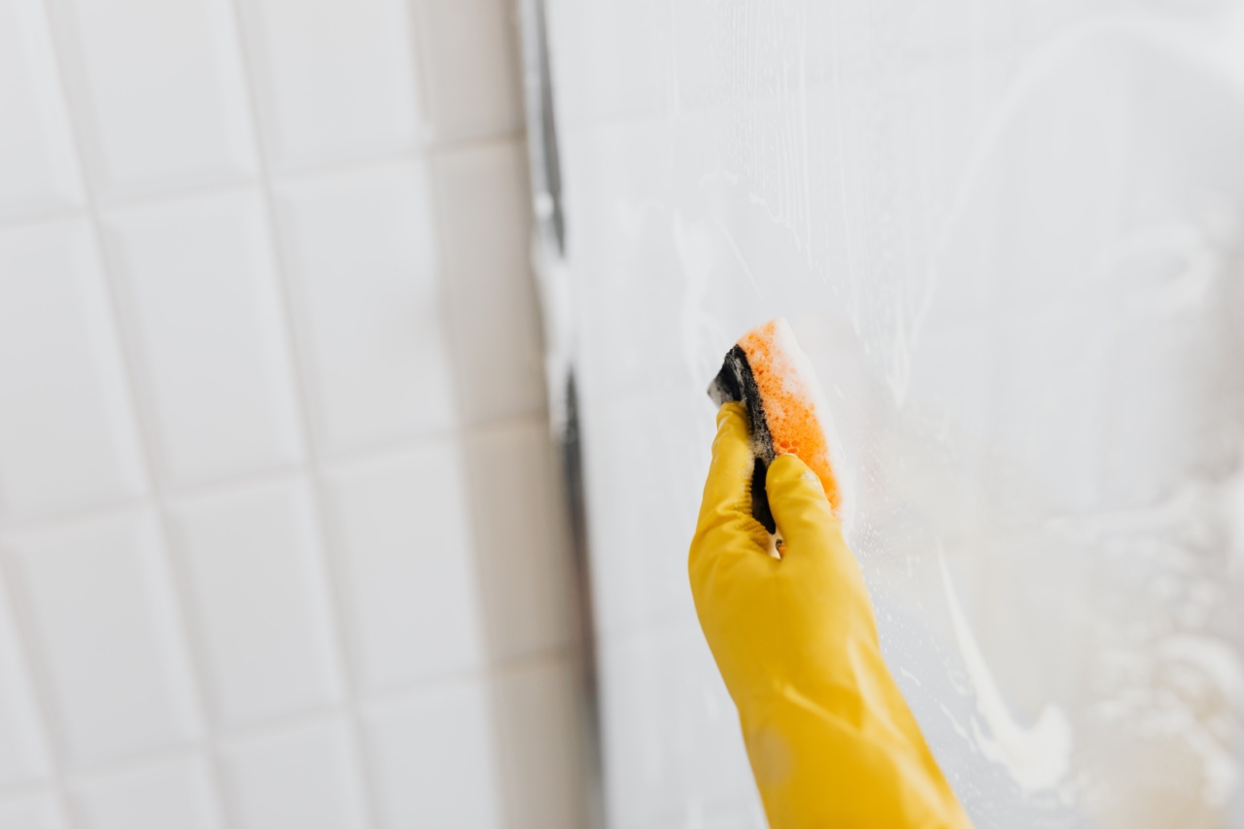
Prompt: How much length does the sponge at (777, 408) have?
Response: approximately 104 mm

